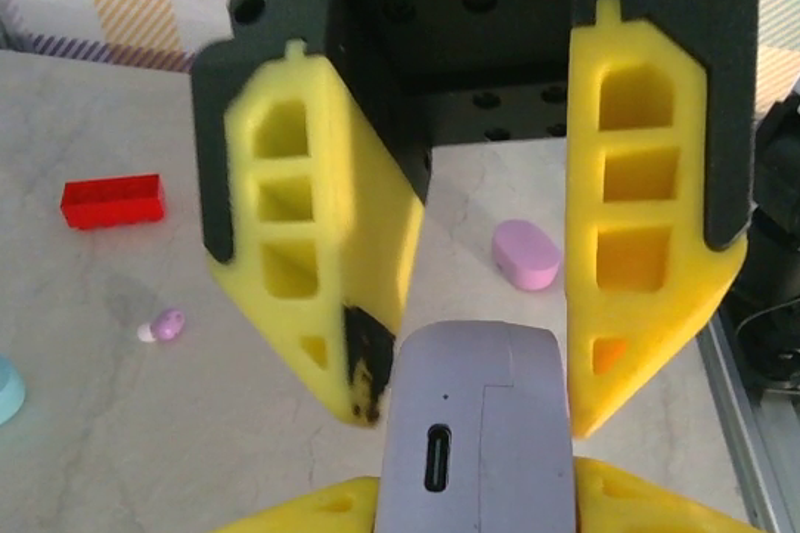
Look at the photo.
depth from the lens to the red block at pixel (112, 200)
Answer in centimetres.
Roughly 41.7 cm

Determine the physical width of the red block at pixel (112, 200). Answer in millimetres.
Roughly 37 mm

